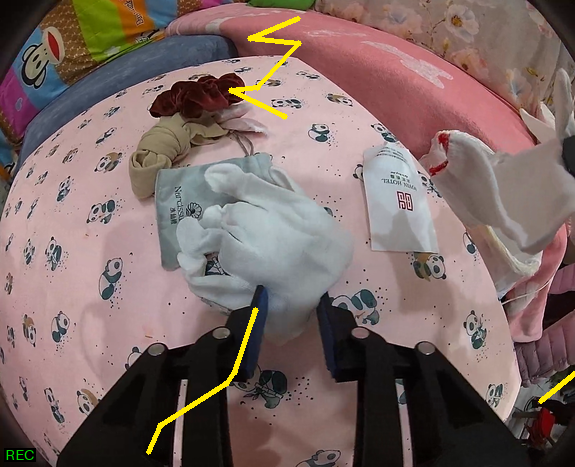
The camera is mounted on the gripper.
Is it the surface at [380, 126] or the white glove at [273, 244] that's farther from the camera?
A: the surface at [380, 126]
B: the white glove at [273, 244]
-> A: the surface at [380, 126]
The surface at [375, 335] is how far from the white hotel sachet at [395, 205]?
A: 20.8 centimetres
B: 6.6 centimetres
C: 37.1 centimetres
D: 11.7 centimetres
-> D: 11.7 centimetres
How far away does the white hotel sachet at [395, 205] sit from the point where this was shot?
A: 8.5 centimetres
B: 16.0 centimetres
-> B: 16.0 centimetres
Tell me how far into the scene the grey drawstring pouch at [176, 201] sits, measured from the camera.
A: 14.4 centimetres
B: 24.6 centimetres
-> A: 14.4 centimetres
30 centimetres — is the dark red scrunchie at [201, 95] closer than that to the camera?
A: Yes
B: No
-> A: Yes
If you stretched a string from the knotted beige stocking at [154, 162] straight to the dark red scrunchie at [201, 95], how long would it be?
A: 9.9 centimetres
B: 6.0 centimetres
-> B: 6.0 centimetres
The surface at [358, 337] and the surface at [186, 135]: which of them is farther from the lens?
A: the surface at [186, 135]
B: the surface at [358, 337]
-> A: the surface at [186, 135]
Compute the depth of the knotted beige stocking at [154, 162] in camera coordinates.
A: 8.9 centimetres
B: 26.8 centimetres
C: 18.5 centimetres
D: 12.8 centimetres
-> D: 12.8 centimetres
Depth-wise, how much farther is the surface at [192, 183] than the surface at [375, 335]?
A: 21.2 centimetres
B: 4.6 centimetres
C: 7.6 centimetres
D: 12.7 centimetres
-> C: 7.6 centimetres
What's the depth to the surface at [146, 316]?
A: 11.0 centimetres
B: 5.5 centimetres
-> A: 11.0 centimetres
